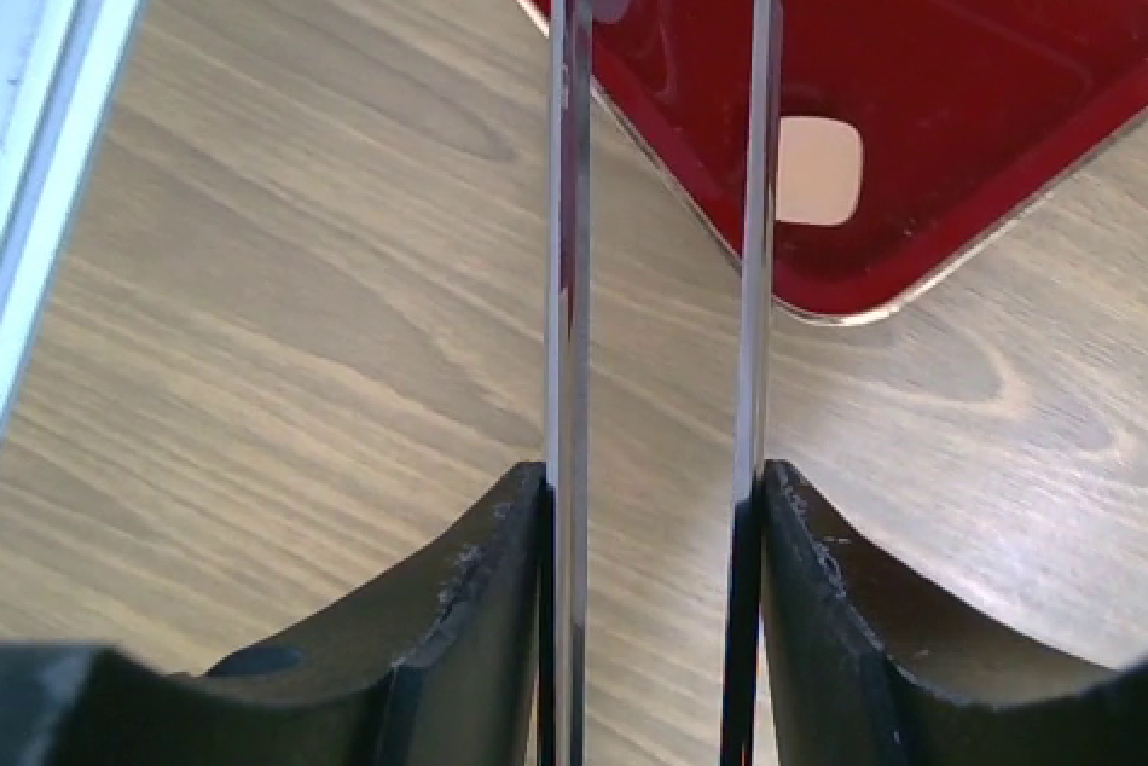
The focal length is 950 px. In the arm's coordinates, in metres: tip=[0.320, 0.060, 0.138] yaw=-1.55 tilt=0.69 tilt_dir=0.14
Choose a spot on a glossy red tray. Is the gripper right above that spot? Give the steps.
Glossy red tray: pixel (1021, 27)
Where the gripper would land: (704, 344)
Gap right in the image ≈ 0.084 m
Gap up in the image ≈ 0.086 m
Image right, in the arm's axes = (cos(yaw), sin(yaw)) = (cos(-1.55), sin(-1.55)) = (0.021, -1.000)
Image up, in the arm's axes = (-sin(yaw), cos(yaw)) = (1.000, 0.021)
Move = gap right × image right + gap up × image up = 0.084 × (0.021, -1.000) + 0.086 × (1.000, 0.021) = (0.088, -0.082) m
New position = tip + move = (0.320, 0.060) + (0.088, -0.082) = (0.408, -0.022) m
Length of the move = √(0.088² + (-0.082)²) = 0.120 m
Lined up (within 0.02 m)? 0.120 ≥ 0.02, so no
